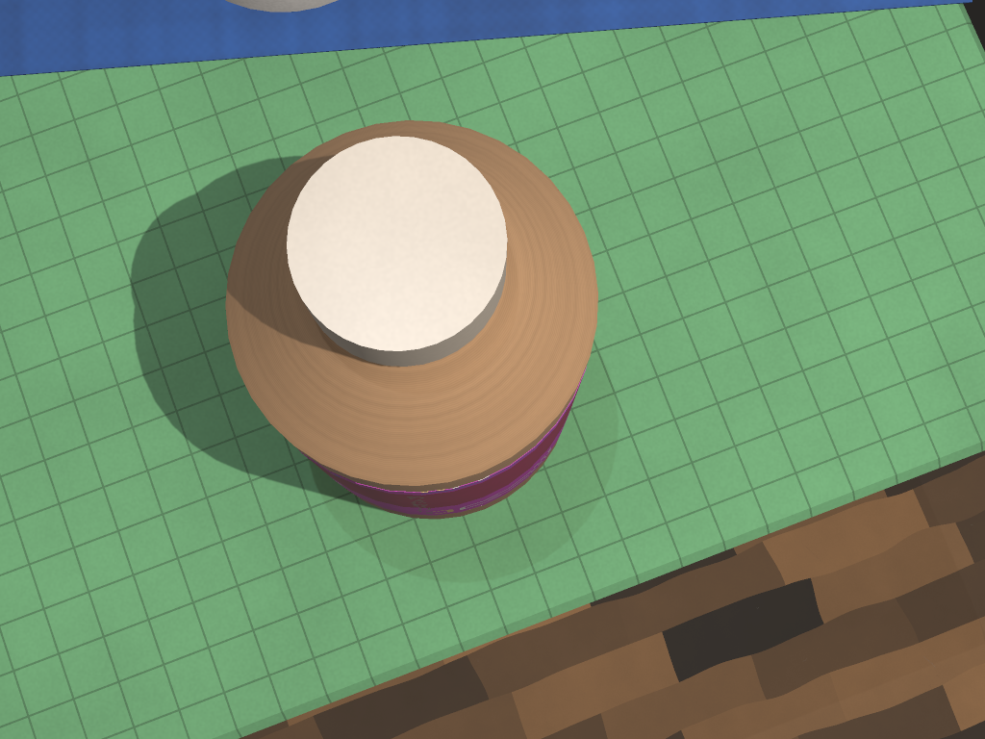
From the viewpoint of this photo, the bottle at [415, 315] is 20.6 cm away.
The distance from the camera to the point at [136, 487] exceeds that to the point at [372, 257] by 12.1 cm.
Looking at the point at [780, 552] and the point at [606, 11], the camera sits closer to the point at [606, 11].
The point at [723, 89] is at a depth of 34.2 cm.
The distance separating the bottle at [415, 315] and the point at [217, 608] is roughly 14.0 cm.
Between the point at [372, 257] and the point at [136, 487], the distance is 14.1 cm.
